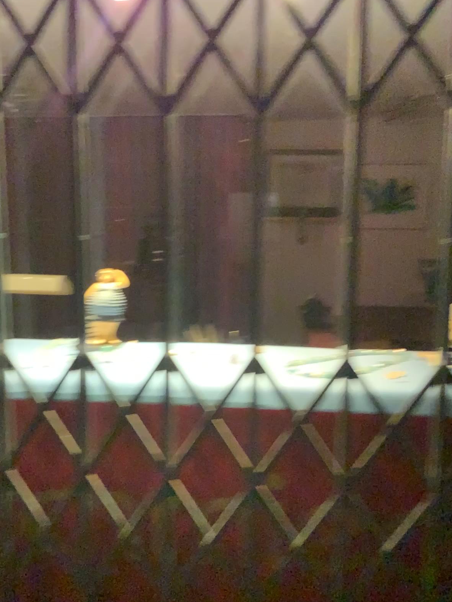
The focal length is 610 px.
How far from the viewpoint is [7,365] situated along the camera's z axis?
118 cm

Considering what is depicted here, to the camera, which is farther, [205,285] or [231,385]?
[205,285]

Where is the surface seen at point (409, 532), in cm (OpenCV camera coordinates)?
(33, 41, 112)

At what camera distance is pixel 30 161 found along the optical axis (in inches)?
164

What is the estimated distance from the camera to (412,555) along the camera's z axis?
3.68 feet

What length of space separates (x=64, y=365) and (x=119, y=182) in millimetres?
3239

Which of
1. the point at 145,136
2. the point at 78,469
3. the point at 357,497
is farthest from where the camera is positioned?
the point at 145,136

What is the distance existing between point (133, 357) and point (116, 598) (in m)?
0.47

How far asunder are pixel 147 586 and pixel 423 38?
2.19 meters

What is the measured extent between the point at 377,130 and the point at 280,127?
72 centimetres

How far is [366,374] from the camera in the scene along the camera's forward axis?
1170 millimetres

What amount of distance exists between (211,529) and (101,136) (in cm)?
357

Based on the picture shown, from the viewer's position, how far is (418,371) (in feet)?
3.96

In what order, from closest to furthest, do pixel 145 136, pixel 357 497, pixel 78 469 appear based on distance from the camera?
pixel 357 497, pixel 78 469, pixel 145 136

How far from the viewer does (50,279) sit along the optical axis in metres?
4.36

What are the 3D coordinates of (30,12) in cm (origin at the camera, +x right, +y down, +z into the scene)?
(-57, -84, 173)

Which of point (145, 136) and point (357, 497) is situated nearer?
point (357, 497)

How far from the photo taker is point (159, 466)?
1.14 metres

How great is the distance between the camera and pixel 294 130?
4.58 m

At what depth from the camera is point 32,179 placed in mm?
4198

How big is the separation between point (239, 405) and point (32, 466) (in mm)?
396

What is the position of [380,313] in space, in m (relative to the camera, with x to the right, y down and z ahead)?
(0.92, 0.08, 3.70)

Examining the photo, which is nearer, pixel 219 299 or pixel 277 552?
pixel 277 552
